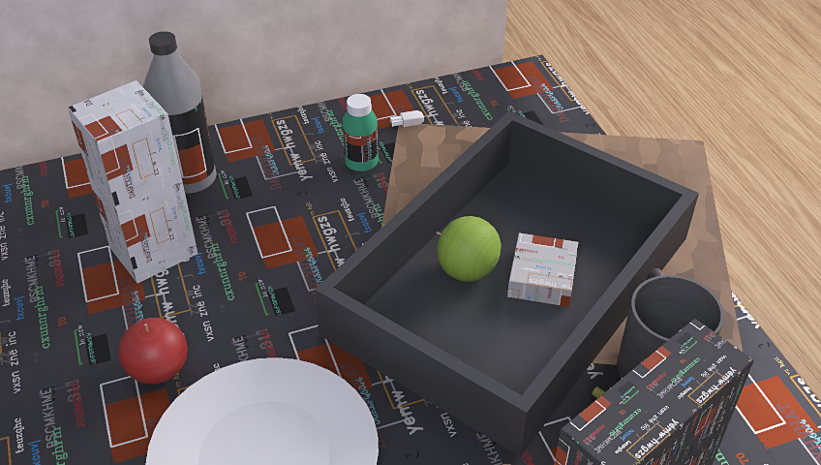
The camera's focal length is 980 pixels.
is the camera less than 200 cm away from the box near [135, 178]
a: Yes b: No
-> a: Yes
What's the distance to the plug near [408, 119] from the camera position?
a: 283.6 cm b: 605.4 cm c: 132.9 cm d: 1292.2 cm
-> c: 132.9 cm
Depth comparison between the surface at [345, 127] and the surface at [587, 398]: which is farther?
a: the surface at [587, 398] b: the surface at [345, 127]
-> b: the surface at [345, 127]
Which of the bottle near [360, 134] and the surface at [367, 404] is at the front, depth-wise?
a: the surface at [367, 404] b: the bottle near [360, 134]
-> a: the surface at [367, 404]
How far off is the surface at [390, 317] from whoever took this picture?
a: 595.5 cm b: 192.2 cm c: 109.2 cm d: 338.3 cm
-> c: 109.2 cm
Is the distance from the camera to the surface at [274, 426] greater than the distance to the surface at [85, 259]?
a: Yes b: No
-> b: No
Estimate the distance that separates the box near [135, 178] and the surface at [85, 259].
a: 37.3 cm b: 3.8 cm c: 8.2 cm d: 17.5 cm
-> d: 17.5 cm
